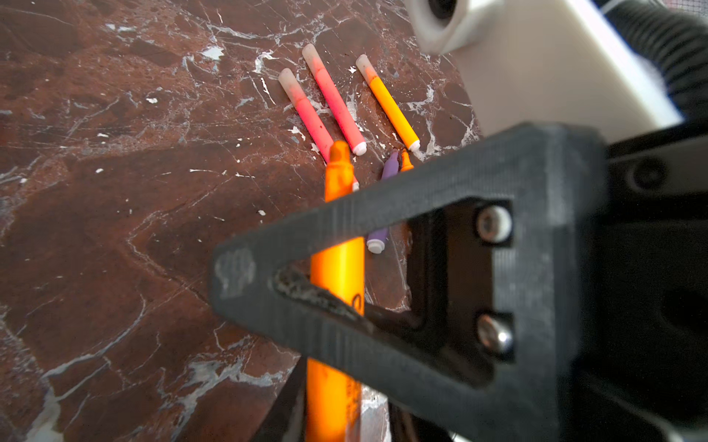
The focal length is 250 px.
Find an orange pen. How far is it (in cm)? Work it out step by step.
Pixel: (402, 126)
Edge pixels: (358, 58), (416, 149)
Size in the image = √((416 − 358)² + (149 − 58)²) = 108 px
Real size ≈ 13.5 cm
Distance from the camera = focal length × real size / size in the image = 250 × 13.5 / 108 = 31.2 cm
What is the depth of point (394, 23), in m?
0.43
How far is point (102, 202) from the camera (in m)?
0.15
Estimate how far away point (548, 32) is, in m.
0.06
